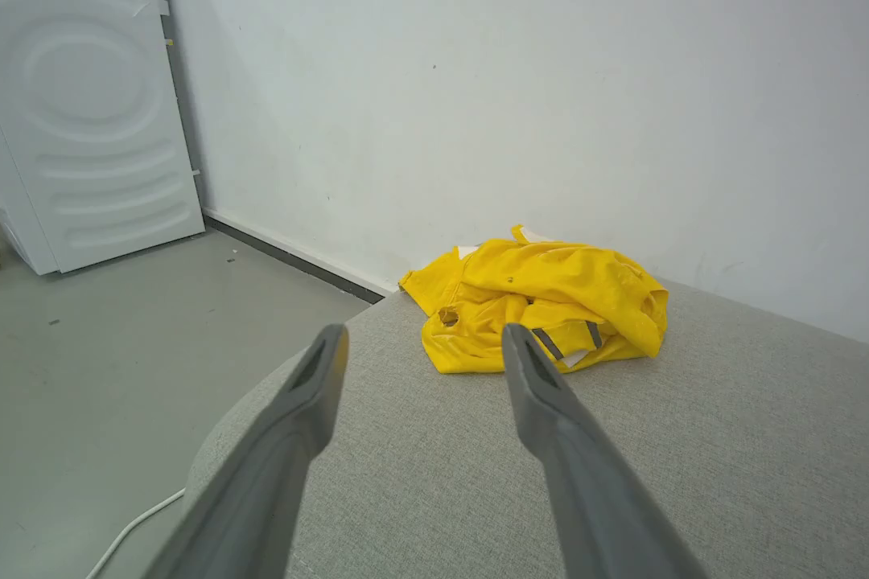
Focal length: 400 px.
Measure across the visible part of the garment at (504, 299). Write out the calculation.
Physical span ≈ 23.5 cm
Endpoints: (414, 299), (666, 299)
Span in pixels = 666 - 414 = 252 px
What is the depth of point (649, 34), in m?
0.509
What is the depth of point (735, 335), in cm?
36.2
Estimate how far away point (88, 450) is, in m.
0.641
